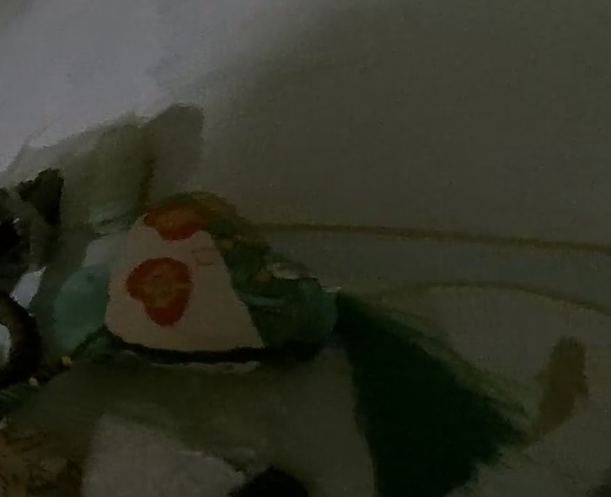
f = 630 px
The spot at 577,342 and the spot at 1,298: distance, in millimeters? Approx. 213 millimeters.
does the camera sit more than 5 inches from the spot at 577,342 Yes.
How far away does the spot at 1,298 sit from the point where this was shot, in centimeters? Approx. 21.7 centimeters.
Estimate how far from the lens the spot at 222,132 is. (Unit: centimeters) Approx. 27.9 centimeters.
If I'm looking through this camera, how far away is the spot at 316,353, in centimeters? Approx. 19.8 centimeters.
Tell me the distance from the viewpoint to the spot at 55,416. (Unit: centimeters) Approx. 20.3 centimeters.
